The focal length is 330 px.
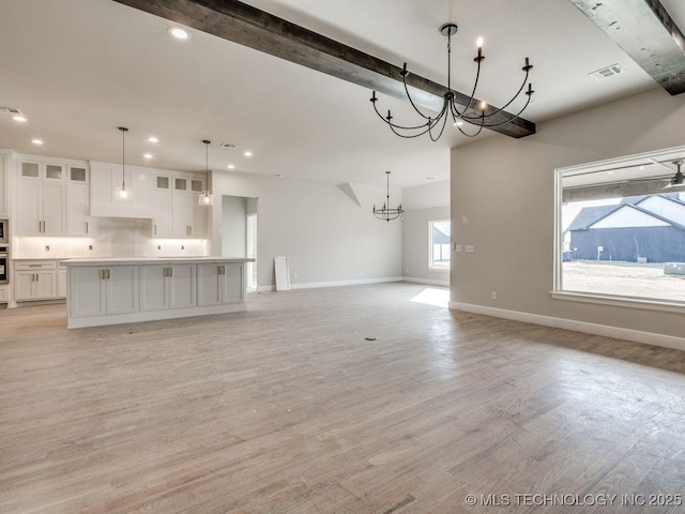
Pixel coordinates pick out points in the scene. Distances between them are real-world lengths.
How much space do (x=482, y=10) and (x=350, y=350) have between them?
3401 mm

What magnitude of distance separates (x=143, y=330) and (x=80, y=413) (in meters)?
2.52

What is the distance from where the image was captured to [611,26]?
105 inches

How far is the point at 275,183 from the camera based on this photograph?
8.91m

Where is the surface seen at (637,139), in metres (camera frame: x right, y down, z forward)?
(3.65, -1.45, 4.11)

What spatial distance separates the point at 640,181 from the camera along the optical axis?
4.54 metres

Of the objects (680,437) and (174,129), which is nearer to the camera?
(680,437)

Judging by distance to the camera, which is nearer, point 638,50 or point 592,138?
point 638,50

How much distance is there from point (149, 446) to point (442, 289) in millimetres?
8157

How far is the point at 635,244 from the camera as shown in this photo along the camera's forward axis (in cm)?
472

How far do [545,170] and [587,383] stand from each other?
332 cm

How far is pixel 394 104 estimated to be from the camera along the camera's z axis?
4.36 metres

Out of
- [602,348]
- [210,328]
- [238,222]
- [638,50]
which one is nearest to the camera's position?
[638,50]

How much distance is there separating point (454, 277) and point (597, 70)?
12.2ft

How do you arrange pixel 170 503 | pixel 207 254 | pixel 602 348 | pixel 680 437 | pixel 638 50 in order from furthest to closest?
pixel 207 254
pixel 602 348
pixel 638 50
pixel 680 437
pixel 170 503

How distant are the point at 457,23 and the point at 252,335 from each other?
4077mm

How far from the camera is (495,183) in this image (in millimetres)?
5633

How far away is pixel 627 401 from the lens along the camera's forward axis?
2580 millimetres

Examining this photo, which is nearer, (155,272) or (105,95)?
(105,95)

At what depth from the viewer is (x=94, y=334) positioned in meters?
4.43

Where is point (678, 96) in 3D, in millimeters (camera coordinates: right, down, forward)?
(3857, -1839, 3809)

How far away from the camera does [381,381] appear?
2.92 meters

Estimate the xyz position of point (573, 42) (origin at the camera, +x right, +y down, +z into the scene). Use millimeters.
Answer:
(2132, -1984, 3062)
